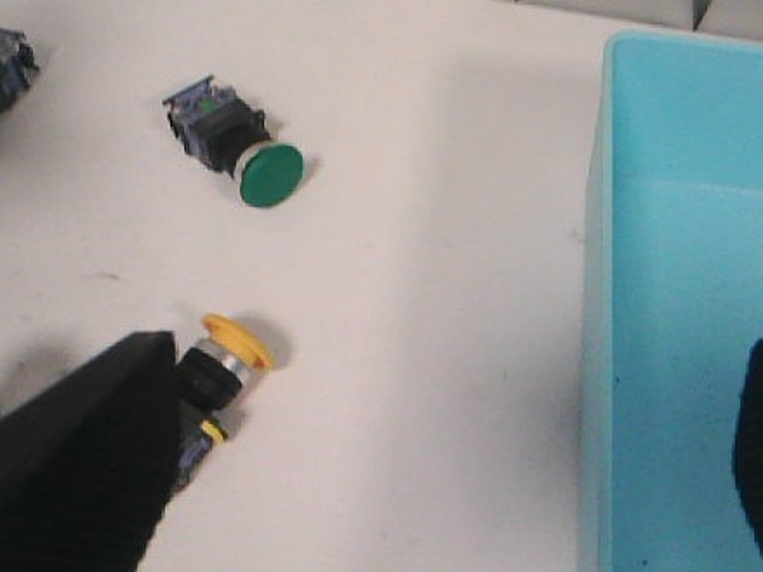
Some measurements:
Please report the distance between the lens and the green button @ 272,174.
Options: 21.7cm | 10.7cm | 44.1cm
44.1cm
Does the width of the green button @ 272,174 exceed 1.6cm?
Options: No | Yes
Yes
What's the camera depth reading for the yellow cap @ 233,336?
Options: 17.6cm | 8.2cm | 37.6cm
37.6cm
